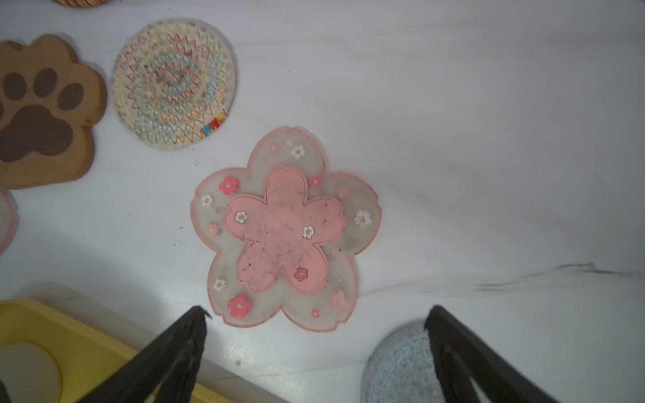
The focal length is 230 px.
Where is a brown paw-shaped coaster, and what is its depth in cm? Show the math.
Location: (52, 91)
Opposite edges: (53, 35), (53, 182)
Size in pixels = 182 - 35 = 147 px
Real size ≈ 12.1 cm
Depth = focal length * real size / size in pixels = 230 * 12.1 / 147 = 18.9 cm
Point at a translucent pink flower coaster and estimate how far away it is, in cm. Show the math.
Location: (285, 217)
Opposite edges: (192, 222), (376, 233)
Size in pixels = sqrt((376 - 192)^2 + (233 - 222)^2) = 184 px
Real size ≈ 14.9 cm
Depth = focal length * real size / size in pixels = 230 * 14.9 / 184 = 18.6 cm
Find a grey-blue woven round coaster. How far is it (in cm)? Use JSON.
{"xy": [399, 376], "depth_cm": 17.7}
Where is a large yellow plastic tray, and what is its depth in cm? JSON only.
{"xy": [88, 354], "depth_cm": 18.0}
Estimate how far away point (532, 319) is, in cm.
17.7
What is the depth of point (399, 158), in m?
0.19
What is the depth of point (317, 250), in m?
0.18
